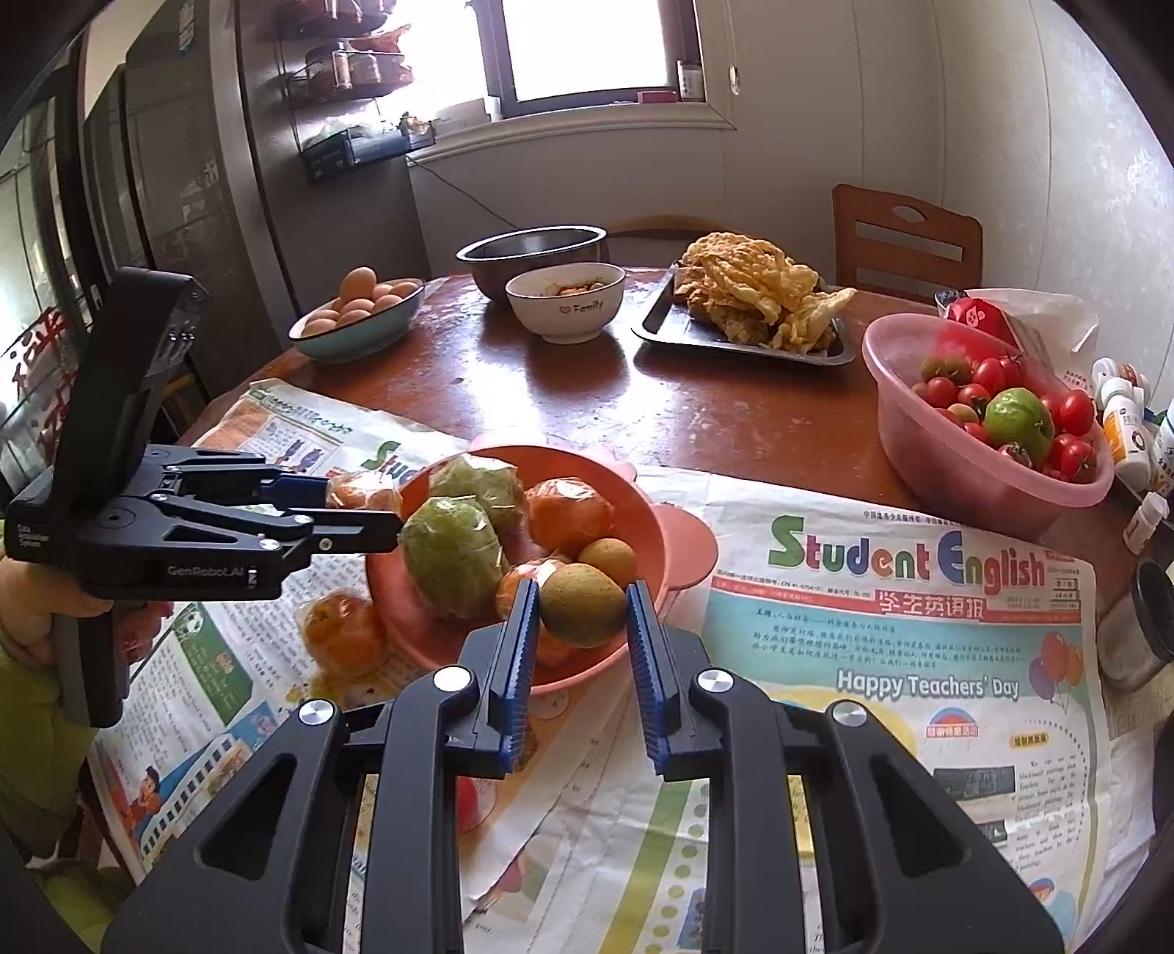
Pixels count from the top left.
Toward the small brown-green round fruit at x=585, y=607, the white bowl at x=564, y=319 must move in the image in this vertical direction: down.
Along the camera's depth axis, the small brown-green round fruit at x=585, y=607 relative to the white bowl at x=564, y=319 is closer.
